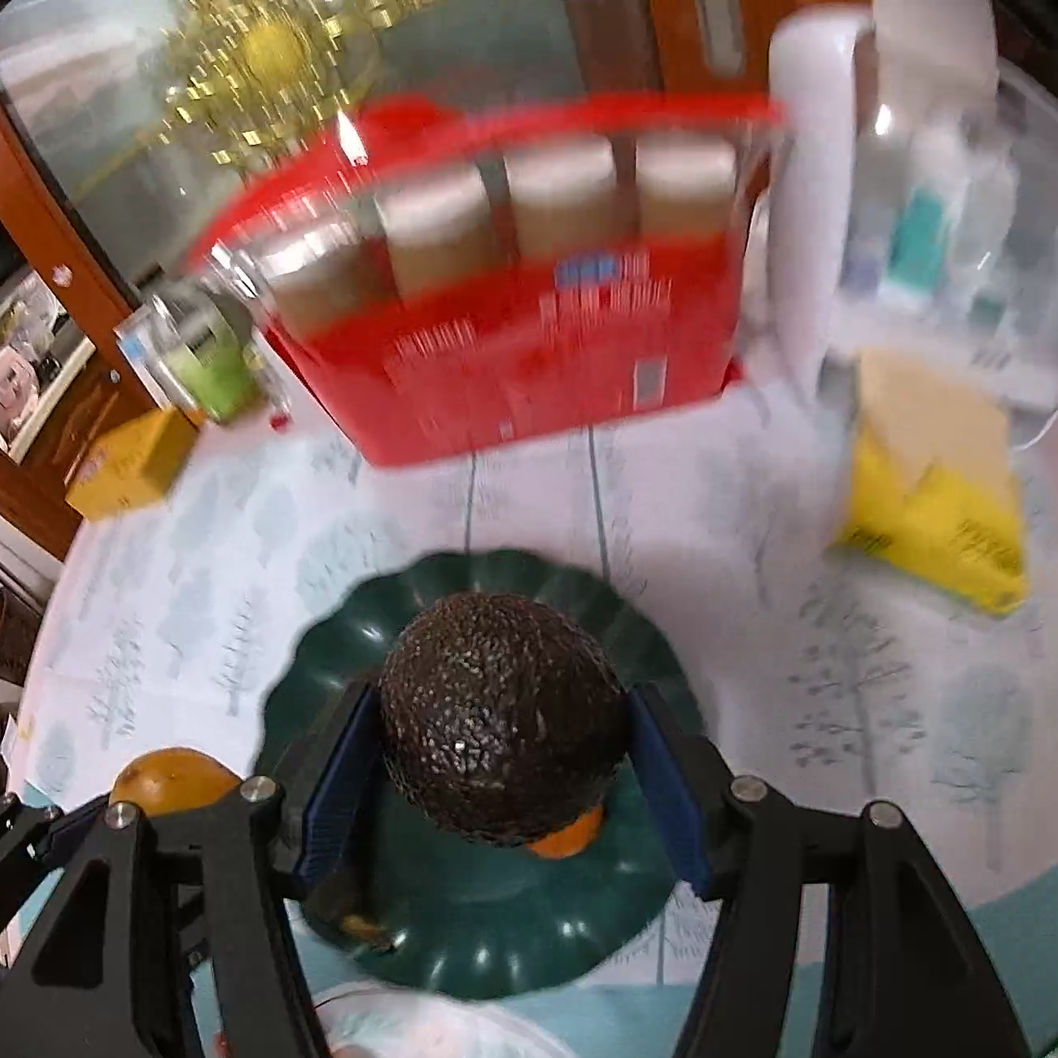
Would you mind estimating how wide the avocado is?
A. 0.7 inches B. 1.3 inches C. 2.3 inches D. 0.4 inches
C
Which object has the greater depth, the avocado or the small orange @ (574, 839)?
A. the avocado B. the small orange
B
